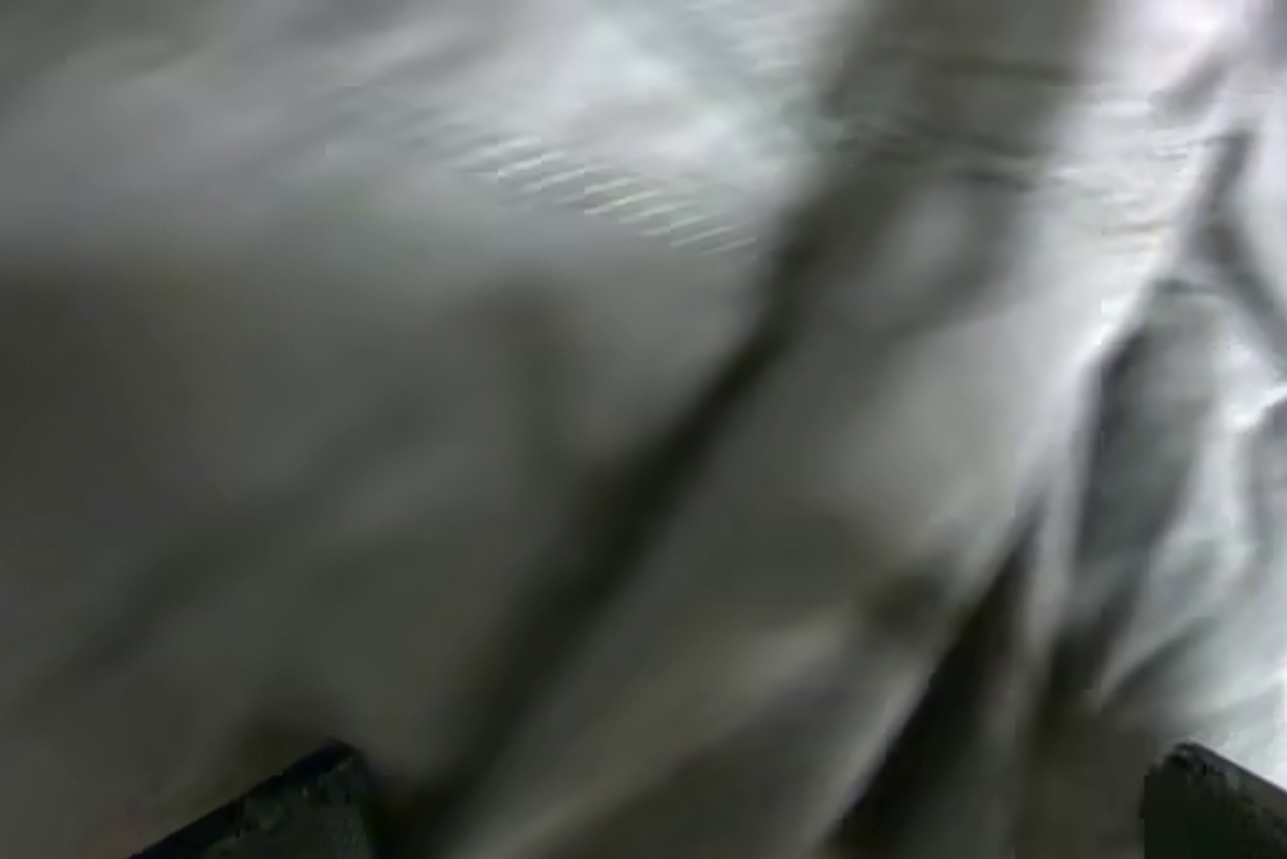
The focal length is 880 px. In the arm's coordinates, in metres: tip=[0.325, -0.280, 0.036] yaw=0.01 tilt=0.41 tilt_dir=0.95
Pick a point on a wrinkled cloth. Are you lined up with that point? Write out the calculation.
Wrinkled cloth: pixel (599, 394)
Spot straight below the gripper: (702, 696)
Error right in the image ≈ -0.014 m
Error up in the image ≈ 0.043 m
Image right, in the arm's axes = (cos(yaw), sin(yaw)) = (cos(0.01), sin(0.01)) = (1.000, 0.010)
Image up, in the arm's axes = (-sin(yaw), cos(yaw)) = (-0.010, 1.000)
Move = error right * image right + error up * image up = -0.014 * (1.000, 0.010) + 0.043 * (-0.010, 1.000) = (-0.014, 0.043) m
Goal = tip + move = (0.325, -0.280) + (-0.014, 0.043) = (0.311, -0.237) m
Distance to move = sqrt((-0.014)^2 + 0.043^2) = 0.045 m
Lined up (within 0.02 m)? 0.045 >= 0.02, so no
